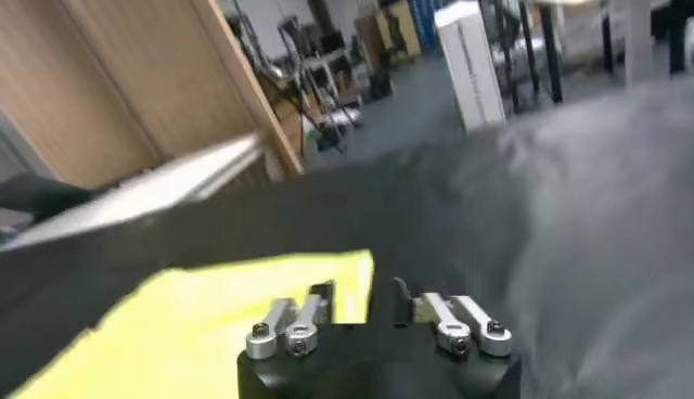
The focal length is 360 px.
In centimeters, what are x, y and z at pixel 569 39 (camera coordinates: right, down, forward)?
(187.5, -140.9, 299.7)

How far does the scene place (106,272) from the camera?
541mm

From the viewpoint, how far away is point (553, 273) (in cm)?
21.1

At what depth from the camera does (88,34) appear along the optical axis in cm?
150.9

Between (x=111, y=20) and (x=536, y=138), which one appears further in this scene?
(x=111, y=20)

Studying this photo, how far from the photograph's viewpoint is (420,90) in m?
4.45

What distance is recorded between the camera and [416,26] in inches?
270.37

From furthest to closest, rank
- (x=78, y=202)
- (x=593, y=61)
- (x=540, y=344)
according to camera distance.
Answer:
(x=593, y=61) > (x=78, y=202) > (x=540, y=344)

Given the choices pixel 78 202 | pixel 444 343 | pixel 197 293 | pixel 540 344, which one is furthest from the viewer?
pixel 78 202

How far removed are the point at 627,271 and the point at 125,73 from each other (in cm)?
187.7

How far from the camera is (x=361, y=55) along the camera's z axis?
22.717 feet

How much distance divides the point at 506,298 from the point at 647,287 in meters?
0.07

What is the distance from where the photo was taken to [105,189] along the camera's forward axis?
1.49 meters

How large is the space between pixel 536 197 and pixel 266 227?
11.92 inches

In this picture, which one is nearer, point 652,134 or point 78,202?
point 652,134

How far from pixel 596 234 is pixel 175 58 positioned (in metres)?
1.66

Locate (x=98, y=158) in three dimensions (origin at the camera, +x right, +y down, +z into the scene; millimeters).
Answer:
(-1349, -253, 1902)

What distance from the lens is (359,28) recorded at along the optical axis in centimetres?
679.0

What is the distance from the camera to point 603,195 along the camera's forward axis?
9.90 inches

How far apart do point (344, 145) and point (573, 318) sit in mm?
3576

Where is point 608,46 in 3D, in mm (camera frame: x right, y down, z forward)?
(1922, -1180, 2610)

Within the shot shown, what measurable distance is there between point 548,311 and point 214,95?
5.196 feet

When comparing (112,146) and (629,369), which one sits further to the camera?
(112,146)
